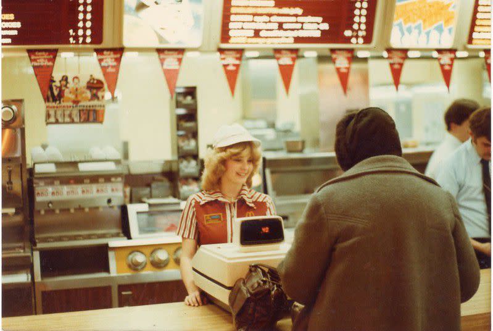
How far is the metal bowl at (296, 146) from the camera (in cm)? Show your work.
Opposite edges: (285, 146), (305, 146)
True size ≈ 19.5 cm
Size in pixels = 305 - 285 = 20 px
Focal length ≈ 550 px
Distance = focal length * true size / size in pixels = 550 * 19.5 / 20 = 536.2 cm
